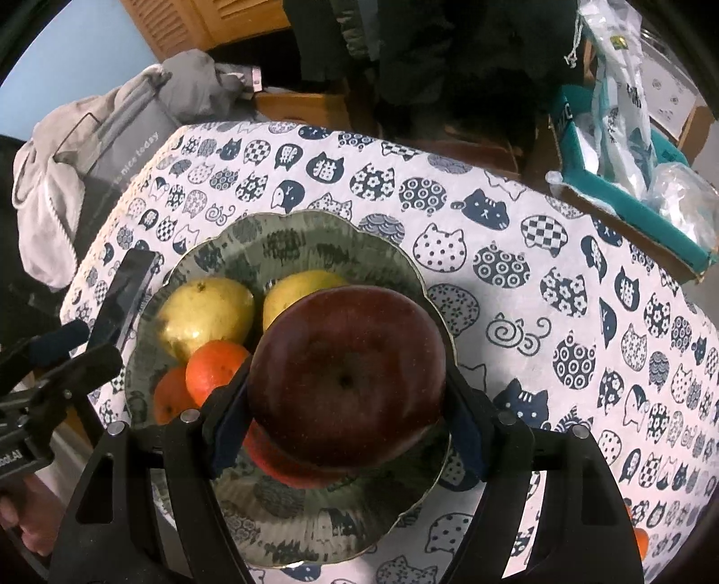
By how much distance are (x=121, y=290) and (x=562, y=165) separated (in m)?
0.59

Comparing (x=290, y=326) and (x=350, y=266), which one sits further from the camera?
(x=350, y=266)

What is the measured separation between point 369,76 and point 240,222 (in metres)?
0.40

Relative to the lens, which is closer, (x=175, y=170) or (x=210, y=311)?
(x=210, y=311)

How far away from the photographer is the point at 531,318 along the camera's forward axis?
0.493 feet

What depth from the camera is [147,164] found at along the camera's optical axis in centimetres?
34.1

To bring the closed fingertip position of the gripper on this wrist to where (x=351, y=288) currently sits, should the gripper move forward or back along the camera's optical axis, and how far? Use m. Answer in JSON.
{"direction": "back", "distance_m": 0.034}

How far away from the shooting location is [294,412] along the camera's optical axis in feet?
0.26

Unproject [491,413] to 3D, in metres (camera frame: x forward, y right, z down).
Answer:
(0.071, 0.045, 0.038)

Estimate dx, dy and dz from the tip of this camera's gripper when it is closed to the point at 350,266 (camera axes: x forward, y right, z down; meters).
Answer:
(0.087, 0.001, -0.055)

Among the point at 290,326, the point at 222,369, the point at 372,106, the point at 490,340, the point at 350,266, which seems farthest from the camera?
the point at 372,106

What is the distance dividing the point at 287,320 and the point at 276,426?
0.117ft

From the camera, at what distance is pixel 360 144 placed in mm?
242

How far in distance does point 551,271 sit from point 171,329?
0.855 ft

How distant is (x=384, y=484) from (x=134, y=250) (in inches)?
14.94

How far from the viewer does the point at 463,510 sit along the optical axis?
0.373ft

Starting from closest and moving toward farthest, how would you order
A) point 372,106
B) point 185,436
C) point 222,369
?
point 185,436, point 222,369, point 372,106

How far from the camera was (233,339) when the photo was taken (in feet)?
0.57

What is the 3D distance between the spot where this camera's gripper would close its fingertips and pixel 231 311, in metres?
0.09

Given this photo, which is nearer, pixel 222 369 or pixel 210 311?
pixel 222 369

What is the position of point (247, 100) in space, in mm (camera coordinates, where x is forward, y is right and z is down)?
(641, -295, -563)

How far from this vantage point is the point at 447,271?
0.619 ft

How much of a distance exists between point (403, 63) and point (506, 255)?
1.056 feet

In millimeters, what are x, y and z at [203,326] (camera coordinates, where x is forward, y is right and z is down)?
(160, -92, 23)

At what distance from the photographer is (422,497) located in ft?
0.32

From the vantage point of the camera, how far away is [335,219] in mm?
189

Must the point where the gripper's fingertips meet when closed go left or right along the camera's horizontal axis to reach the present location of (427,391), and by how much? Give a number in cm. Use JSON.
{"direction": "right", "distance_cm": 2.3}
